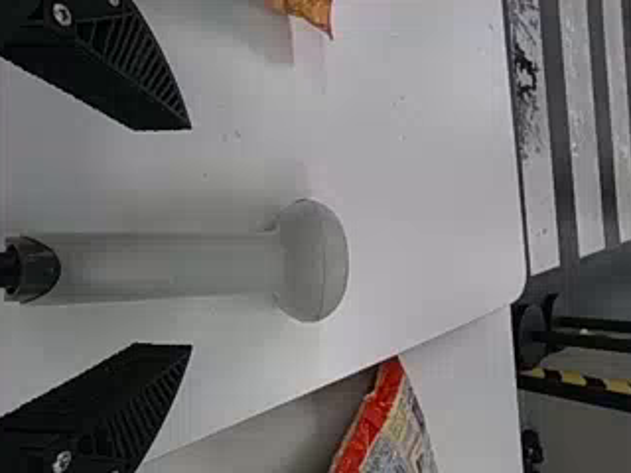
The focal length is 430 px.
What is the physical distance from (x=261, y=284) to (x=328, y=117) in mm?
149

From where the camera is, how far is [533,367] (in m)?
2.104

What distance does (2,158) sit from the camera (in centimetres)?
19.4

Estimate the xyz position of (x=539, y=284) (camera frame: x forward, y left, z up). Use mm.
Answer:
(2268, -1227, -266)

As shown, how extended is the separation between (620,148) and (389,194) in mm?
3944

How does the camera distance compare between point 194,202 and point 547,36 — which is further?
point 547,36

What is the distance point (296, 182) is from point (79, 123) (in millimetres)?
131

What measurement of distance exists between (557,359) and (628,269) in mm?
1883

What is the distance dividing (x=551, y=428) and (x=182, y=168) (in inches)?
93.50

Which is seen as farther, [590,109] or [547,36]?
[590,109]

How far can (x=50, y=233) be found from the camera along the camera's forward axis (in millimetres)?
188

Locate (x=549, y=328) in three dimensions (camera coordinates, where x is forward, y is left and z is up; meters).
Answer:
(2.278, -1.290, -0.507)

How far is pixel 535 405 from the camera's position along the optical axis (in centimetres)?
208.9

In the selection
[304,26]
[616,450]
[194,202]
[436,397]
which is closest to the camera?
[194,202]

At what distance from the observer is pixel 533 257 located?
2.229m

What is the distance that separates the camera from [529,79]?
89.64 inches

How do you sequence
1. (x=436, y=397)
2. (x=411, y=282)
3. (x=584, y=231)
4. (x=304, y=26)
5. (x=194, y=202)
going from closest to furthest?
(x=194, y=202)
(x=304, y=26)
(x=411, y=282)
(x=436, y=397)
(x=584, y=231)

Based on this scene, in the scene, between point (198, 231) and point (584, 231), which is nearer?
point (198, 231)

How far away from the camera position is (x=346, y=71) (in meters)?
0.327

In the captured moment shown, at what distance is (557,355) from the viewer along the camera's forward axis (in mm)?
2138

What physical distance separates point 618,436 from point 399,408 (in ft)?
6.729

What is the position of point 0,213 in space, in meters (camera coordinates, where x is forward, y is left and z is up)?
(0.192, 0.135, 0.010)

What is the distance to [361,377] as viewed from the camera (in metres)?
0.389
